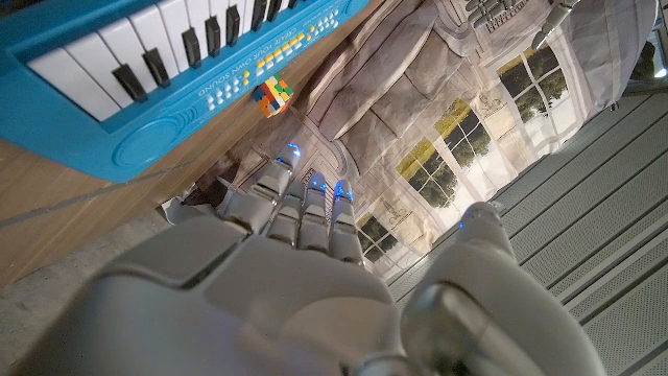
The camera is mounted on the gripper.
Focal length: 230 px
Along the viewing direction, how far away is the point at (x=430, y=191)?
89.9 centimeters
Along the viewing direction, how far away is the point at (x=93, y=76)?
13.6 centimeters
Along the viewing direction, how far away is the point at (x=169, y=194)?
69.7 centimeters
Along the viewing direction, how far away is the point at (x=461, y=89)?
87.4 centimeters
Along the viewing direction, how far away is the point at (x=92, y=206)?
36.3 centimeters
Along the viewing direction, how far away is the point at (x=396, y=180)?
88.8 centimeters
